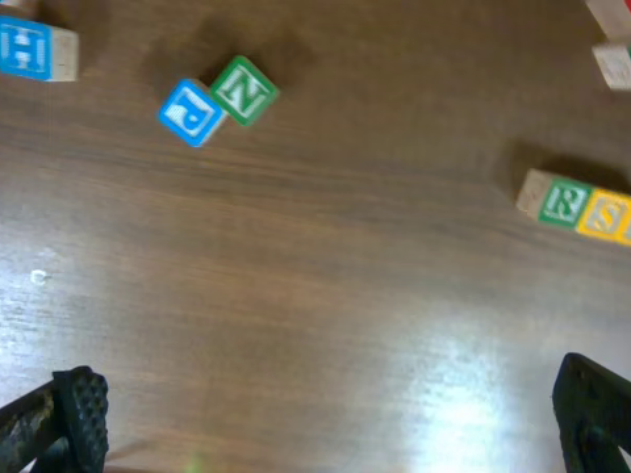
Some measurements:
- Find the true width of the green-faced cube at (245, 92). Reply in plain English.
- roughly 3.1 centimeters
